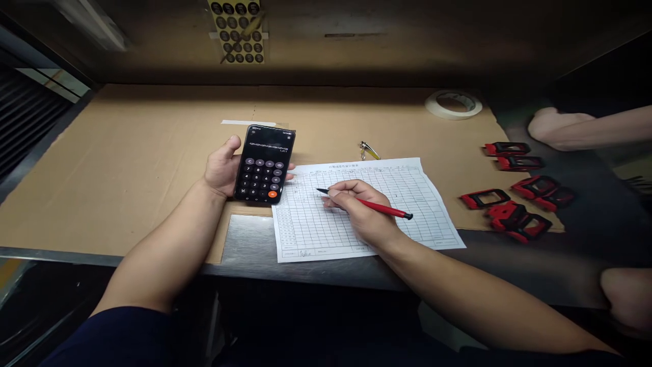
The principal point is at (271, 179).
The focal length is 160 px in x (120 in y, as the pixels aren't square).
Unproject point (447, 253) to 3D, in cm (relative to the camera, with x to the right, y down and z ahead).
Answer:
(28.1, 15.6, 25.7)

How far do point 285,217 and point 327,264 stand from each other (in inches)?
4.59

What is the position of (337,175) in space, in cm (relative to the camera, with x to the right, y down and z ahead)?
(12.5, -1.1, 30.9)

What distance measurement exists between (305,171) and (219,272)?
0.27 m

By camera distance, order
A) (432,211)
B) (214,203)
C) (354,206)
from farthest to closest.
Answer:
(432,211), (214,203), (354,206)

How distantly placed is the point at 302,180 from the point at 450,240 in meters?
0.27

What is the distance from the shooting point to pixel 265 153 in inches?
10.23

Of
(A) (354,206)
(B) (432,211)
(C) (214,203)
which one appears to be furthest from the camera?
(B) (432,211)

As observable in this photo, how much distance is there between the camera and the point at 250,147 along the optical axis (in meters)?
0.26

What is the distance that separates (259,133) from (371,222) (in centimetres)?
22.3

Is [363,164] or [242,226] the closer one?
[242,226]

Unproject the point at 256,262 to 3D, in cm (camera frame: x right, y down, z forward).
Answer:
(-2.6, 17.6, 25.8)

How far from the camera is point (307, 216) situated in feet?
0.89

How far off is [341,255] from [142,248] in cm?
27.4

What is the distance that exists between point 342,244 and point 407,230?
0.12m

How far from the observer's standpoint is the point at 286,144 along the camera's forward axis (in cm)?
26.1

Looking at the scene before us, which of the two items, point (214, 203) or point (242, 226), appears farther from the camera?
point (242, 226)

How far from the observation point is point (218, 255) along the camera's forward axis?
10.32 inches

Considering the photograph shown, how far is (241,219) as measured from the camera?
28.6 cm

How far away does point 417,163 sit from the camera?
1.022 ft

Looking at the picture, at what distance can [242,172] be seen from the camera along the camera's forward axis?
0.26 m

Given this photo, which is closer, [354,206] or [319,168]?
[354,206]

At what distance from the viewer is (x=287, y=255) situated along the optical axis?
22.7 cm
